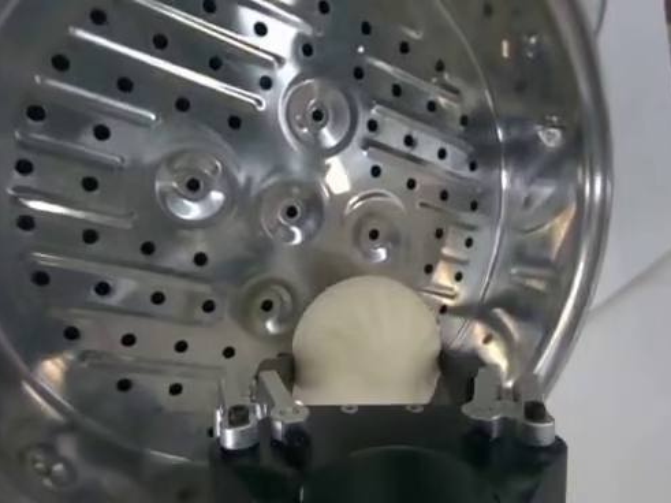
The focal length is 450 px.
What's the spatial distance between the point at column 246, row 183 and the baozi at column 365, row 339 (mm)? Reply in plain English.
Straight-line distance, the point at column 246, row 183 to the baozi at column 365, row 339: 97mm.
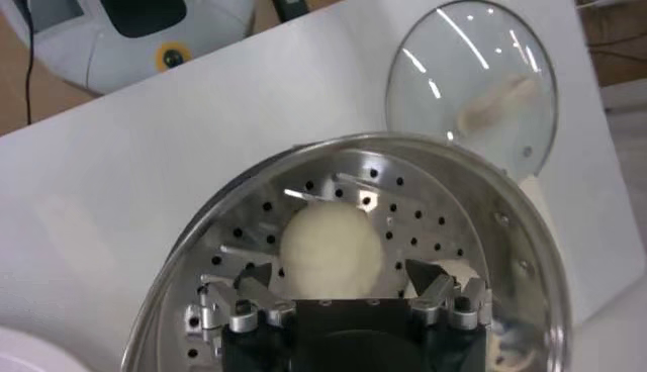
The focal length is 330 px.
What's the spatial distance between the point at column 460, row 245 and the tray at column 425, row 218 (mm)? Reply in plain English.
Straight-line distance, the point at column 460, row 245 to the tray at column 425, row 218: 44mm.
